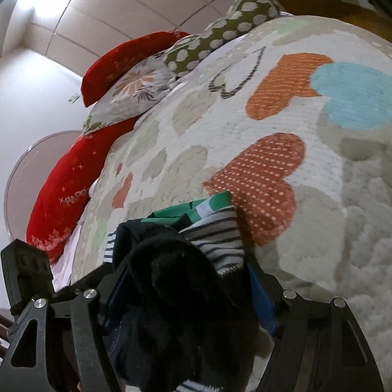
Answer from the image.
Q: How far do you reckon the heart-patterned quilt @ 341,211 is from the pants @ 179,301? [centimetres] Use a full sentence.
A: The estimated distance from the pants @ 179,301 to the heart-patterned quilt @ 341,211 is 9.9 centimetres.
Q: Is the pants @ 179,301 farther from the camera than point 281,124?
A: no
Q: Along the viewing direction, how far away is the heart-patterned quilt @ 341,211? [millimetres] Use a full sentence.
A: The camera is separated from the heart-patterned quilt @ 341,211 by 78 millimetres.
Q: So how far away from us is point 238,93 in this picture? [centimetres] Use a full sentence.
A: Relative to the camera, point 238,93 sits at a depth of 20.8 centimetres.
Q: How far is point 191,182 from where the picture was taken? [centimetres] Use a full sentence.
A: The depth of point 191,182 is 19.7 centimetres.
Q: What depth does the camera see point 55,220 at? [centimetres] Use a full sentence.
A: Measured from the camera, point 55,220 is 68.0 centimetres away.
